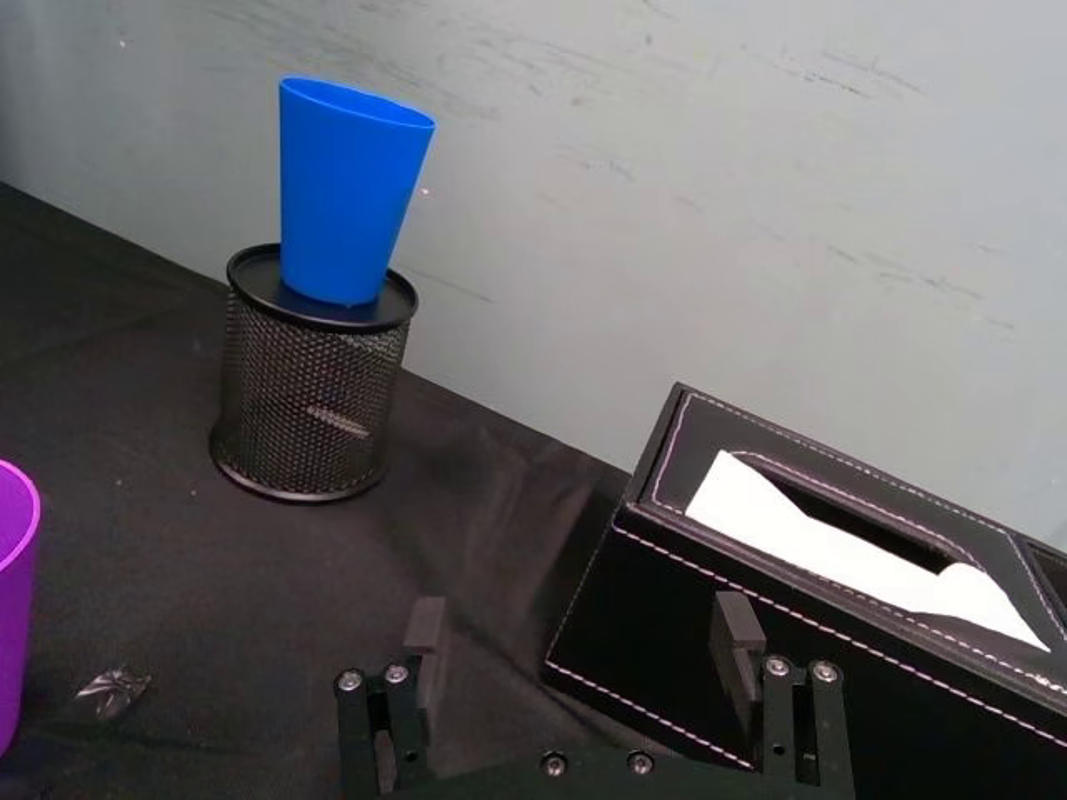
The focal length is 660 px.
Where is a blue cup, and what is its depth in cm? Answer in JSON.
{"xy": [354, 145], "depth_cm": 24.7}
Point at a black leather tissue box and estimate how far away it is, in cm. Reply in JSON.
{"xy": [954, 704], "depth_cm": 21.1}
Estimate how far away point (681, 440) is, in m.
0.276
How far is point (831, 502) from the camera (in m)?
0.269
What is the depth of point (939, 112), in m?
0.551
